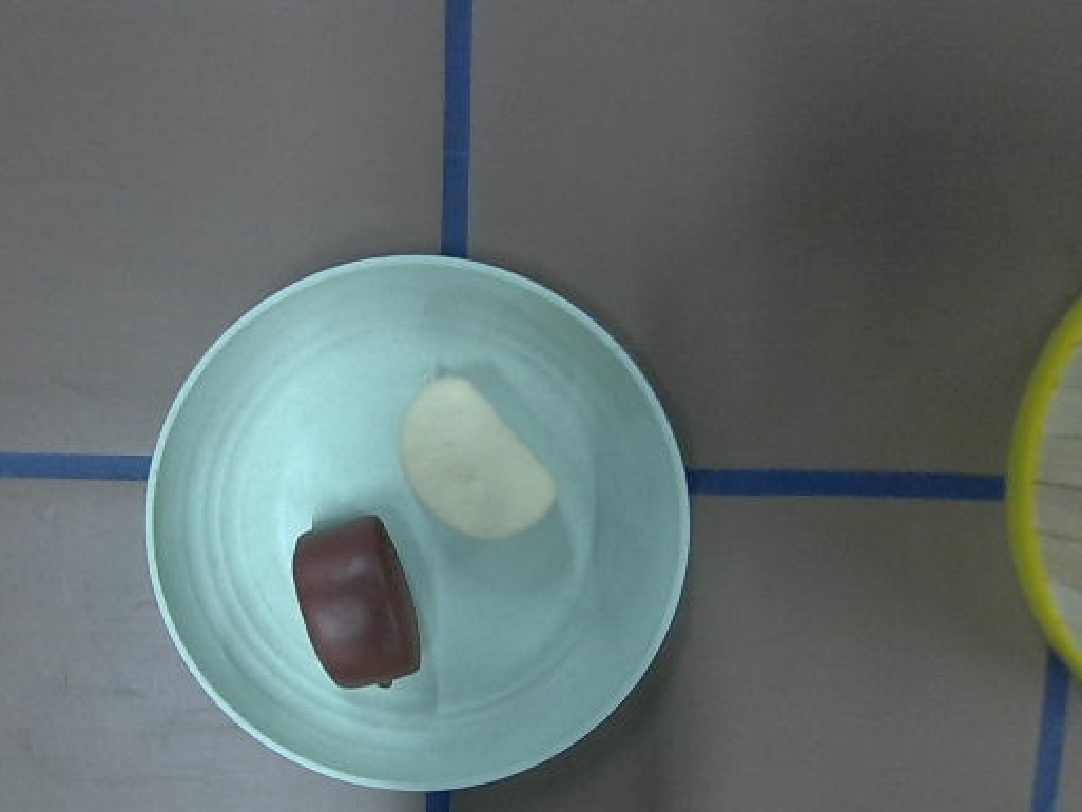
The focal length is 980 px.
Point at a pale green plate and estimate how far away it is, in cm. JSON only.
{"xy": [545, 623], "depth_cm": 38.5}
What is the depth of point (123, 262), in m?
0.38
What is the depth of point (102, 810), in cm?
40.5
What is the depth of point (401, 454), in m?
0.37
